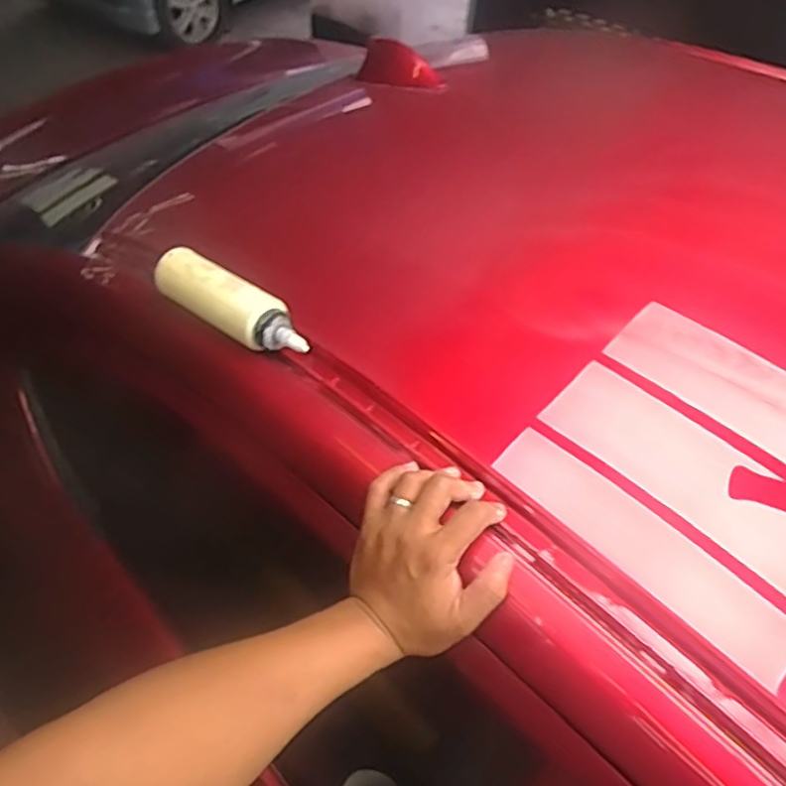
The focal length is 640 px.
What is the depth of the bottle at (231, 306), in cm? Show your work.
Edges: (157, 264), (310, 350)
Real size ≈ 17.4 cm
Size in the image = √((310 − 157)² + (350 − 264)²) = 176 px
Depth = focal length × real size / size in the image = 640 × 17.4 / 176 = 63.3 cm
